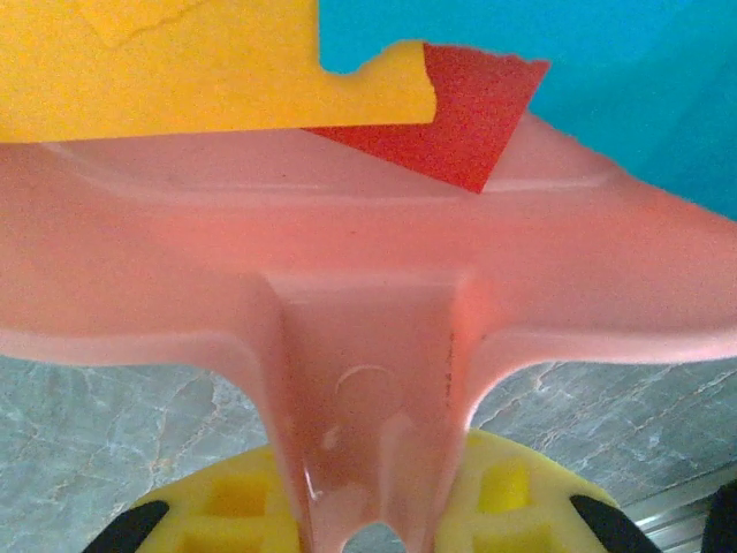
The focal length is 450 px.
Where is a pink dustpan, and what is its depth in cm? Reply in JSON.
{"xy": [362, 293], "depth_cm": 6.1}
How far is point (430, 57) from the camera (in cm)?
6.2
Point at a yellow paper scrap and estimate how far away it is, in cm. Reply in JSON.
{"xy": [93, 68], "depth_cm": 5.8}
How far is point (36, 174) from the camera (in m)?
0.068
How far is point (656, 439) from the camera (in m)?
0.205
